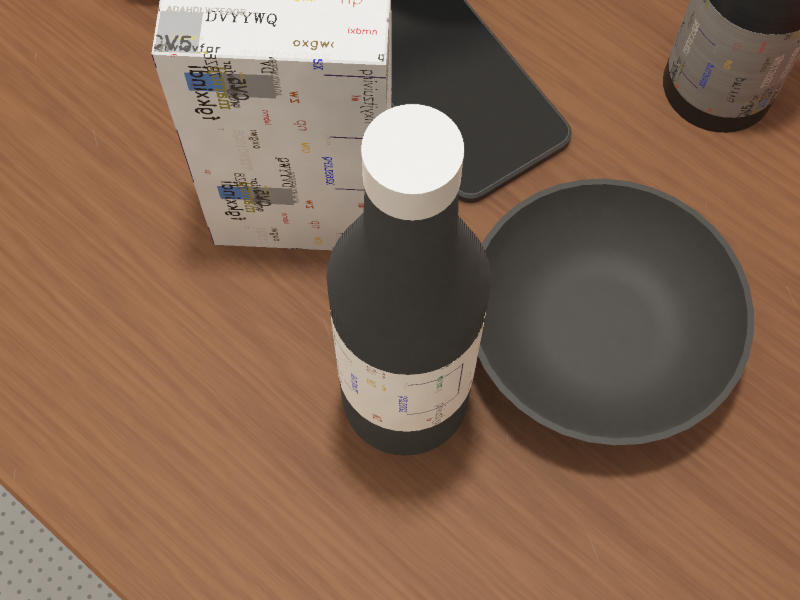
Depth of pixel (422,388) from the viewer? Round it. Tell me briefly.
It's about 18 in away.

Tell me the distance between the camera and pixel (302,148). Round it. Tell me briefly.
I'd say 19 in.

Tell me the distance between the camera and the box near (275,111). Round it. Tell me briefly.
Approximately 18 in.

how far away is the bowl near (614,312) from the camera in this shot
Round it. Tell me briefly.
That's 22 in.

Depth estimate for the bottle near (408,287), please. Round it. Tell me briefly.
Depth: 16 in.

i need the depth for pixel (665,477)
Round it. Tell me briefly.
It's 21 in away.

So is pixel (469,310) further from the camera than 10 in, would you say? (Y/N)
Y

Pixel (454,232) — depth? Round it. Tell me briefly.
Approximately 15 in.

